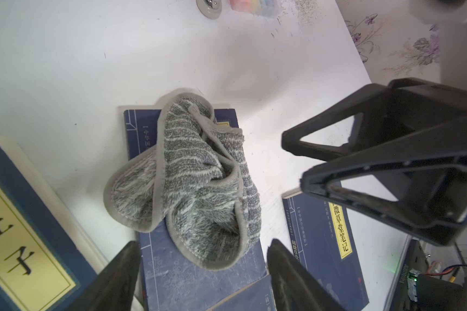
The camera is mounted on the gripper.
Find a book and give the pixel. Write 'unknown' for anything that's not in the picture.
(x=187, y=276)
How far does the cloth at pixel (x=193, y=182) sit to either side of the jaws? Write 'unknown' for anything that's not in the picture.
left: 1.1 centimeters
